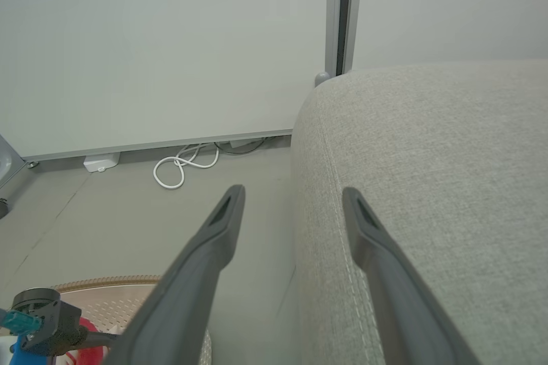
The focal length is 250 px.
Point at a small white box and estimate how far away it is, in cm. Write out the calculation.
Pixel: (101, 161)
Endpoints: (84, 164), (118, 161)
Span in the image = sqrt((118 - 84)^2 + (164 - 161)^2) = 34 px
Actual span: about 10.0 cm
Distance = focal length * actual span / span in the image = 250 * 10.0 / 34 = 73.5 cm
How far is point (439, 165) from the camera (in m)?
0.182
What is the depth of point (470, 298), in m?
0.120
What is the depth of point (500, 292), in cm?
11.8
